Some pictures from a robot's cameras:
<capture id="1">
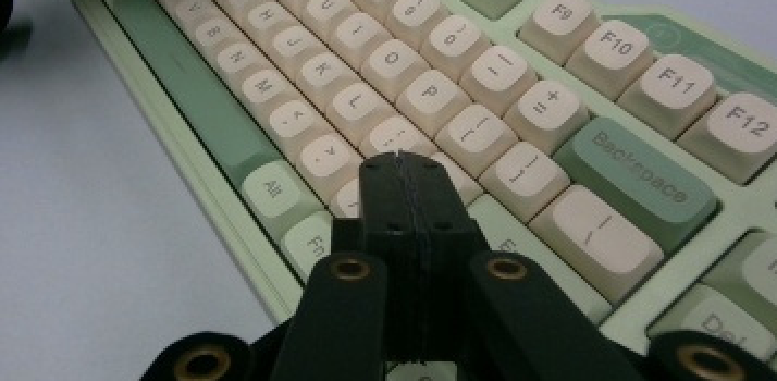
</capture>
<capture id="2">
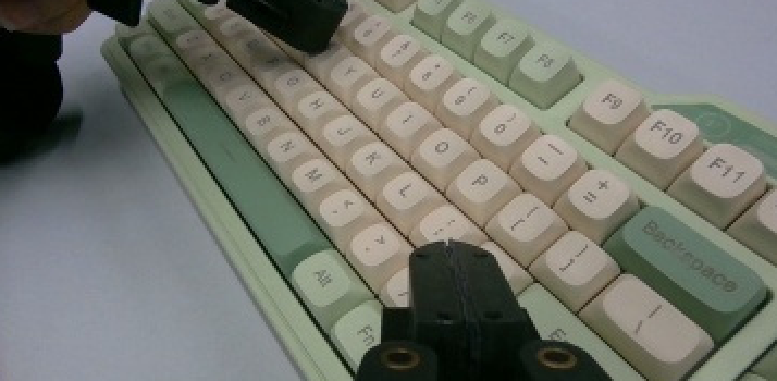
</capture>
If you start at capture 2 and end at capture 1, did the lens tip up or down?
down
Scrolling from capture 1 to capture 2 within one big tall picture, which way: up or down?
up
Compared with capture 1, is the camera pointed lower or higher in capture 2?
higher
